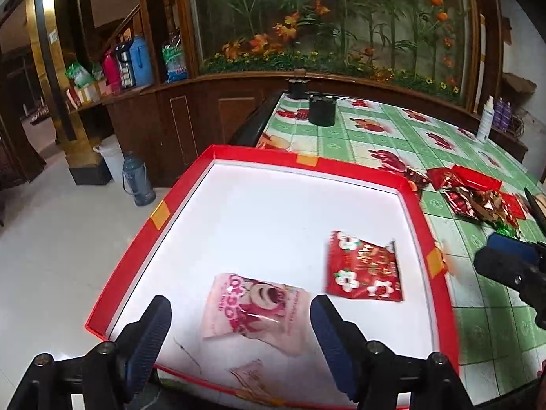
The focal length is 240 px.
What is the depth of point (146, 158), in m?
1.521
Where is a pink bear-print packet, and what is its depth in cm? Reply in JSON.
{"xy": [256, 312], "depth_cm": 14.4}
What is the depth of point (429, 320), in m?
0.145
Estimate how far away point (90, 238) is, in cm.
139.4
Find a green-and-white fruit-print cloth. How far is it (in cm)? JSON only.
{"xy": [378, 135], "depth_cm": 40.9}
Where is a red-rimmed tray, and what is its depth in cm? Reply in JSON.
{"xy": [415, 210], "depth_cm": 21.7}
